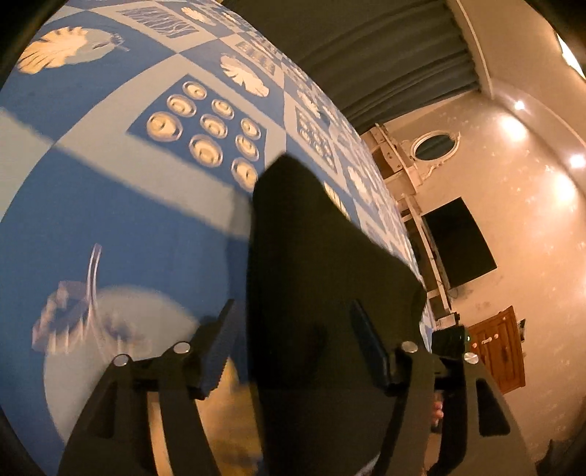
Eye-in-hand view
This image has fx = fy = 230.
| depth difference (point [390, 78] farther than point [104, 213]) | 2.07 m. |
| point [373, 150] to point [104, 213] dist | 3.04 m. |
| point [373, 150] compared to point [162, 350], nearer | Point [162, 350]. |
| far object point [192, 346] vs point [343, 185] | Point [343, 185]. |
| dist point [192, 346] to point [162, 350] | 0.03 m. |
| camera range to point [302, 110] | 0.52 m. |
